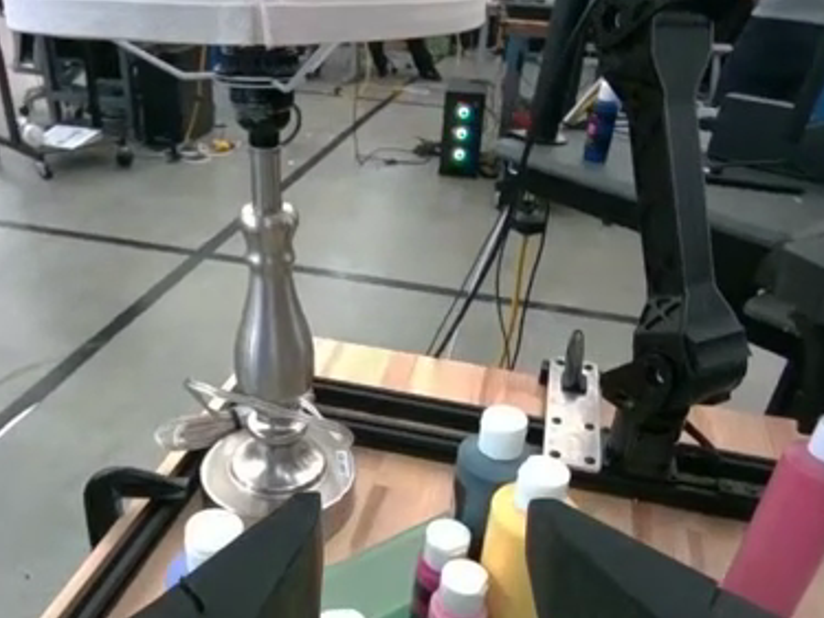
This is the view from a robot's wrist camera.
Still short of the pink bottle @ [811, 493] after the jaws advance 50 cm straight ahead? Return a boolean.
false
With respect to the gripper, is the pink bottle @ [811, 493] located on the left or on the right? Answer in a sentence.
With respect to the fingers, the pink bottle @ [811, 493] is located on the right.
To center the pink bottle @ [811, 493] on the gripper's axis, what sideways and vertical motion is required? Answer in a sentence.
The alignment correction needed for the pink bottle @ [811, 493] in the gripper's frame is 27.3 cm right and 15.2 cm down.
